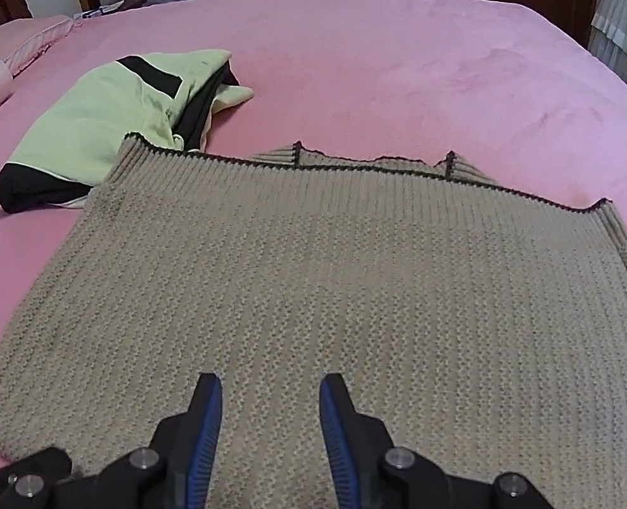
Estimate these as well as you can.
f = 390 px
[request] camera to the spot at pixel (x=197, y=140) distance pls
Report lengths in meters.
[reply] Looking through the camera, the spot at pixel (x=197, y=140) is about 0.382 meters away.
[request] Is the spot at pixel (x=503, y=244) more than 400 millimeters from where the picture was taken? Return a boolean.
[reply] false
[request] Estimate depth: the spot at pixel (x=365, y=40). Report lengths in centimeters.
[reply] The spot at pixel (x=365, y=40) appears at a camera distance of 65.0 centimeters.
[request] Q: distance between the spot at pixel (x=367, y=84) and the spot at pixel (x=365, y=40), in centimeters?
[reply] Measured in 3D, the distance from the spot at pixel (x=367, y=84) to the spot at pixel (x=365, y=40) is 22.0 centimeters.
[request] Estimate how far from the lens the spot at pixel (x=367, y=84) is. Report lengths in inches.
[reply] The estimated depth of the spot at pixel (x=367, y=84) from the camera is 20.0 inches.
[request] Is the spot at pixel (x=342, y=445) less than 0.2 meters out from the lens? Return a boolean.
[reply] true
